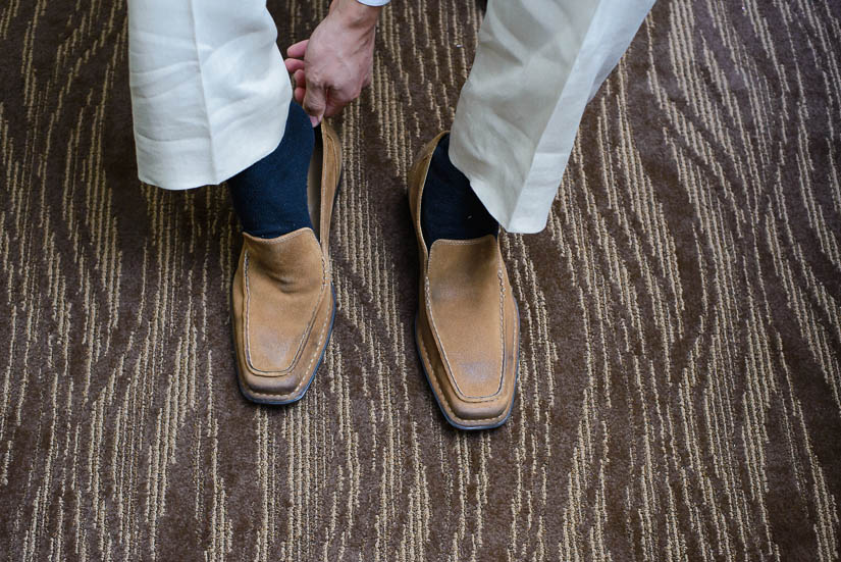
Check the length of the tan suede loafer at <464, 319>. Use inches. Number only. 11.1
Measure the width of the tan suede loafer at <464, 319> from the image. Use inches. Number only. 3.9
Find the depth of the navy sock at <277, 183>. Use inches. Number only. 34.1
